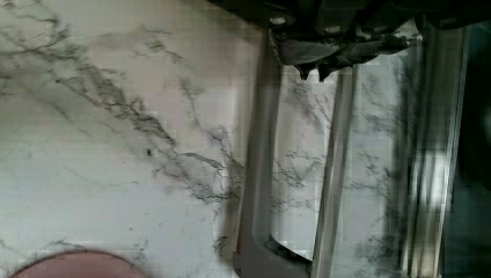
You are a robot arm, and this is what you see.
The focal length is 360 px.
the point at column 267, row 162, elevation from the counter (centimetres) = 4
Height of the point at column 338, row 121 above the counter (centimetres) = 8
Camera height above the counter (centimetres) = 23
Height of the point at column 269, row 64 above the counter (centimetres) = 3
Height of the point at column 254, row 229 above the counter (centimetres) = 4
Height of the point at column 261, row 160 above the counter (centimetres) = 4
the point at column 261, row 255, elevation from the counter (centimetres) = 5
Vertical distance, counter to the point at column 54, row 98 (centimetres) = 0
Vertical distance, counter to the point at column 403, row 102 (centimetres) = 0
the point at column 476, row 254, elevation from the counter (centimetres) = 3
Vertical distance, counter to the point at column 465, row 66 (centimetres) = 5
